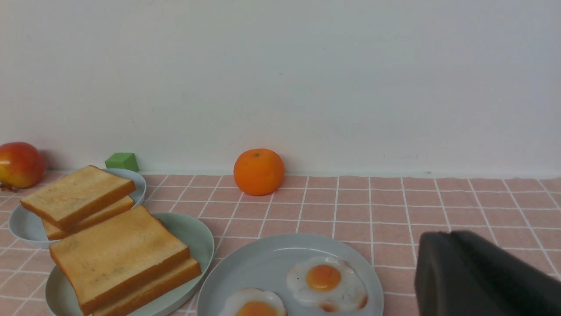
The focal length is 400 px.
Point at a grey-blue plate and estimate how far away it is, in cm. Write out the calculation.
Location: (256, 267)
Edges: (209, 274), (376, 274)
Apparent size = 376 - 209 = 167 px
Physical size ~ 18.0 cm
Distance from the camera = focal length * physical size / apparent size = 400 * 18.0 / 167 = 43.1 cm
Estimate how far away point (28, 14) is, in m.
0.575
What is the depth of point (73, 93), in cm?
63.6
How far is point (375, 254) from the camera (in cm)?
47.1
